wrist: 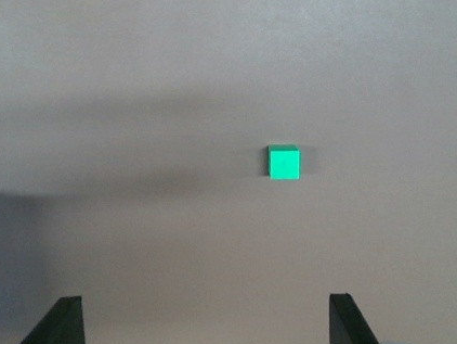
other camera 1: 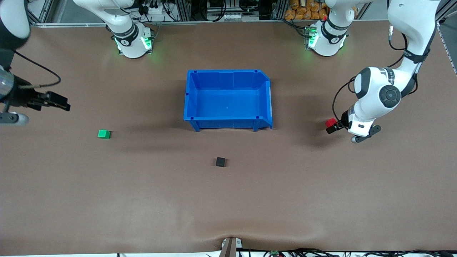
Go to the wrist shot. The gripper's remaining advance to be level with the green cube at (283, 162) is 35.1 centimeters.
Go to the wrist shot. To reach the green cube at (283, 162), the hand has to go right.
